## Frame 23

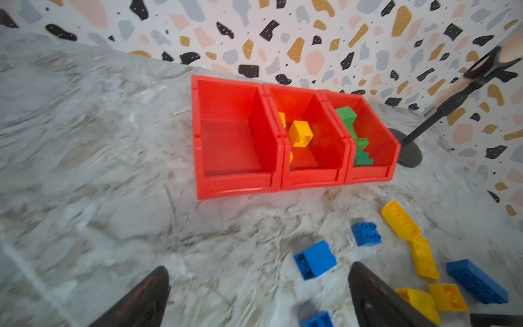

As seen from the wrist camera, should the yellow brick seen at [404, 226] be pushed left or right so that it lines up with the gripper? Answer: left
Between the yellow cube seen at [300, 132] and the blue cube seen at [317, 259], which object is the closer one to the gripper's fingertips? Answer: the blue cube
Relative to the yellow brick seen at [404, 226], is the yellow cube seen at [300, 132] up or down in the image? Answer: up
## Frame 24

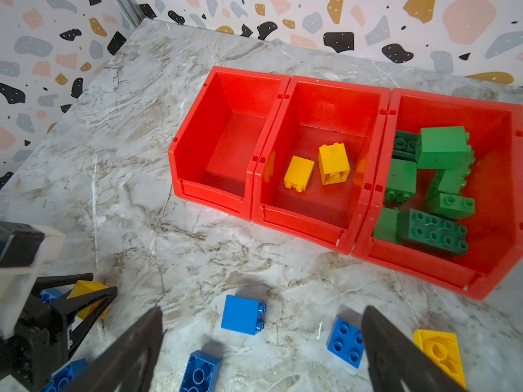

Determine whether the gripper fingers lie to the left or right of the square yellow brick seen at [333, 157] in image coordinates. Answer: left
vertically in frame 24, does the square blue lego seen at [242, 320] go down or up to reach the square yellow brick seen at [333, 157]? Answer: up
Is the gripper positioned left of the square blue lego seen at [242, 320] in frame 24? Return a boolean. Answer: false
